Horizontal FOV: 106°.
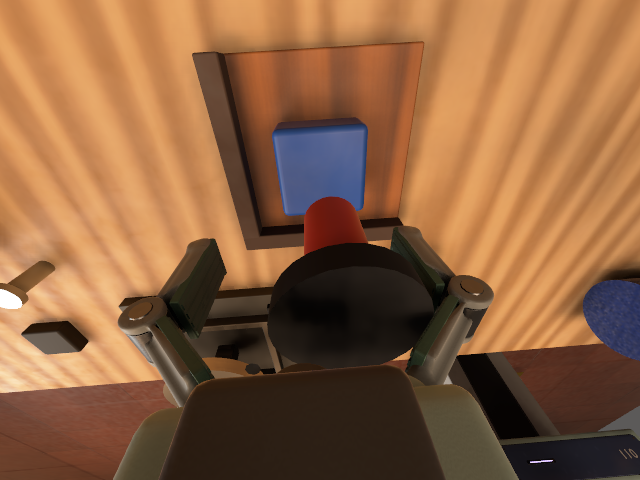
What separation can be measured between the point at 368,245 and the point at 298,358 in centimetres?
5.5

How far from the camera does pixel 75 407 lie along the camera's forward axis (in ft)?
6.99

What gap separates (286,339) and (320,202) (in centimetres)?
7.8

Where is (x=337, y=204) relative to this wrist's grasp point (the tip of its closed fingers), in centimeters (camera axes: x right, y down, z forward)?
(1.6, -2.5, -0.2)

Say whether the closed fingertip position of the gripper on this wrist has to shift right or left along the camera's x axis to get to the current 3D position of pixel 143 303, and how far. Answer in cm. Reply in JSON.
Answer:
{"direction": "left", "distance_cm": 5.9}

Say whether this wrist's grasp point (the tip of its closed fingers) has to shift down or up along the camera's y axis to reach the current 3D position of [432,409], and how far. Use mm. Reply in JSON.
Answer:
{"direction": "down", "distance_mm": 29}

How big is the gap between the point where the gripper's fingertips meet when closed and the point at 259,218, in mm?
164

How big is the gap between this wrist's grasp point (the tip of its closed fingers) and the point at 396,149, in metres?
0.18

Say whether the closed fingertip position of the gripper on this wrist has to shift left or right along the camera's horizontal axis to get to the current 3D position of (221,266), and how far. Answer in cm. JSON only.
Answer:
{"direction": "left", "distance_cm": 4.7}

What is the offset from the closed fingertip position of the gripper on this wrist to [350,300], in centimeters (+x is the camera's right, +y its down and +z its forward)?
(1.7, 1.5, -5.7)

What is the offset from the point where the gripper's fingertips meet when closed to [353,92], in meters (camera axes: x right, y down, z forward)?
(0.038, -0.141, 0.086)

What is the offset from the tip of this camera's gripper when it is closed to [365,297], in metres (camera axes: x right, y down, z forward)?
(0.022, 0.014, -0.058)

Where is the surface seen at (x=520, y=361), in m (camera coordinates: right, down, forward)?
(1.754, 1.063, 2.104)

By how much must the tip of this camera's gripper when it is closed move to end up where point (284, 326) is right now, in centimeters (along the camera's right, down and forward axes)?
(-0.6, 2.5, -5.1)

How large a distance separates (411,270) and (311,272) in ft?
0.11

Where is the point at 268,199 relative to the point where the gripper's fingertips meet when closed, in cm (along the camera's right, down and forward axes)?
(-5.3, -5.2, 14.2)

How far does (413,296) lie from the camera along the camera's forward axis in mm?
80

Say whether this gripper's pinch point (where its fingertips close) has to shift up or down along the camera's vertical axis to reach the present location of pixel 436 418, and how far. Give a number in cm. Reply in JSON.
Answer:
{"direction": "down", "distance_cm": 2.9}

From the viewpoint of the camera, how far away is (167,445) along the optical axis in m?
0.04

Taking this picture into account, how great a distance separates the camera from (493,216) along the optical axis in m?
0.32
